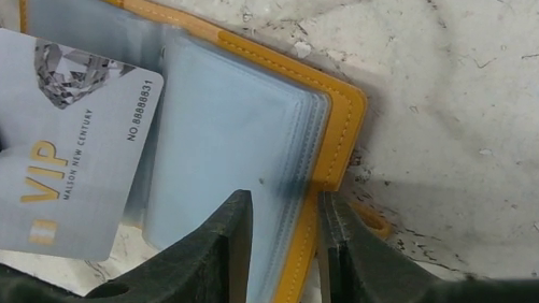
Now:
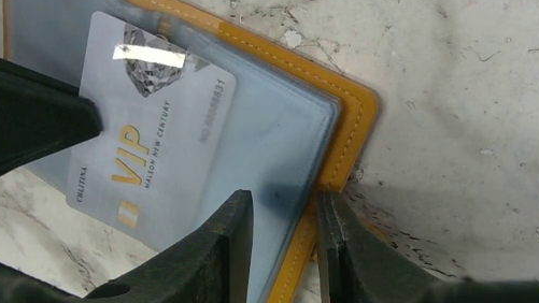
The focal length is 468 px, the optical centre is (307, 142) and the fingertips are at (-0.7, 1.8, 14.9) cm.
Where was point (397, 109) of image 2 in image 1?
[401, 113]
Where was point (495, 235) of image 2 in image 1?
[495, 231]
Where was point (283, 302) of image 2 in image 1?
[292, 299]
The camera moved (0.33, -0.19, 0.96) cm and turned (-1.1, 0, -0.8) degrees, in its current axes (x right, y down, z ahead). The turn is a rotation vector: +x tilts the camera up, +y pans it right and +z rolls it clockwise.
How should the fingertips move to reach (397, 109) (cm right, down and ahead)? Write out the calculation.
In image 1: (401, 113)
Lens distortion: small
Corrected for the turn = (401, 113) rotated by (1.1, 0, 0.8) degrees = (402, 105)
Disparity in x = 402 - 397 = 5 px, too small to triangulate
Depth ≈ 13.8 cm
Right of the camera = (x - centre x) · depth / focal length = (397 - 307) · 13.8 / 468 = 2.7 cm
Down from the camera = (y - centre y) · depth / focal length = (109 - 142) · 13.8 / 468 = -1.0 cm
From the fingertips = (right, down, depth) - fingertips = (2.7, -1.0, 13.8) - (-0.7, 1.8, 14.9) = (3.4, -2.8, -1.1) cm
Would closing now pinch that exact spot? no
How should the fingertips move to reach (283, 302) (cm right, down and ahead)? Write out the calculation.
In image 1: (292, 299)
Lens distortion: small
Corrected for the turn = (292, 299) rotated by (1.1, 0, 0.8) degrees = (290, 289)
Disparity in y = 289 - 302 = -13 px
Pixels from centre = 289 - 142 = 147 px
Depth = (focal length · move down - pixels from centre · move ahead) / disparity = (468 · (-0.19) - 147 · 0.96) / (-13) = (-88.92 - 141.12) / (-13) = -230.04 / (-13) = 17.7 cm
Right of the camera = (x - centre x) · depth / focal length = (283 - 307) · 17.7 / 468 = -0.9 cm
Down from the camera = (y - centre y) · depth / focal length = (302 - 142) · 17.7 / 468 = 6.1 cm
From the fingertips = (right, down, depth) - fingertips = (-0.9, 6.1, 17.7) - (-0.7, 1.8, 14.9) = (-0.2, 4.3, 2.8) cm
Would closing now pinch that exact spot? no
